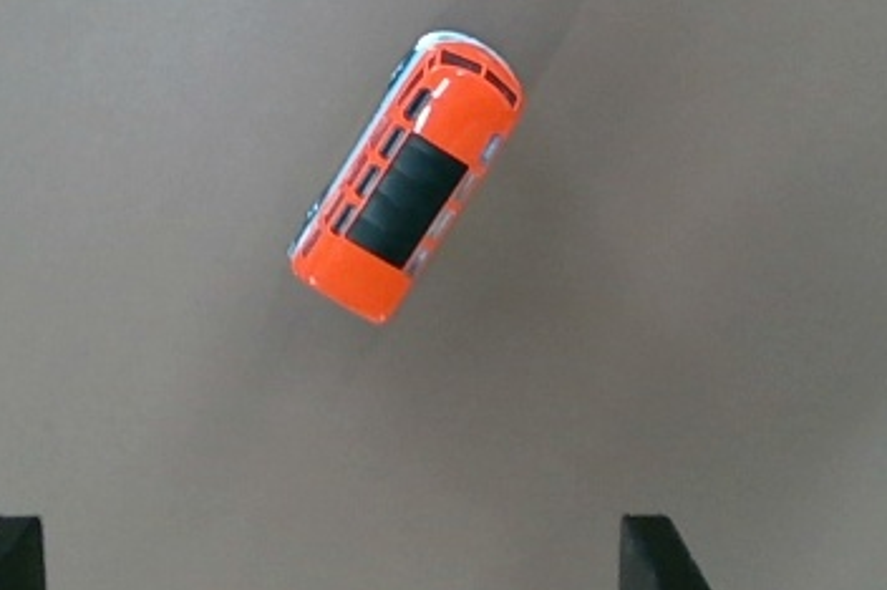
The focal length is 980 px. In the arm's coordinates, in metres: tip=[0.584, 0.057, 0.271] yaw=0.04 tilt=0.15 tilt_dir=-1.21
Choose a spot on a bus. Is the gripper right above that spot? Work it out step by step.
Bus: pixel (406, 177)
Where the gripper would land: (341, 187)
Error right in the image ≈ 0.025 m
Error up in the image ≈ 0.007 m
Image right, in the arm's axes = (cos(yaw), sin(yaw)) = (cos(0.04), sin(0.04)) = (0.999, 0.040)
Image up, in the arm's axes = (-sin(yaw), cos(yaw)) = (-0.040, 0.999)
Move = error right × image right + error up × image up = 0.025 × (0.999, 0.040) + 0.007 × (-0.040, 0.999) = (0.025, 0.008) m
Target = tip + move = (0.584, 0.057) + (0.025, 0.008) = (0.609, 0.065) m
Length of the move = √(0.025² + 0.008²) = 0.026 m
Lined up (within 0.02 m)? 0.026 ≥ 0.02, so no
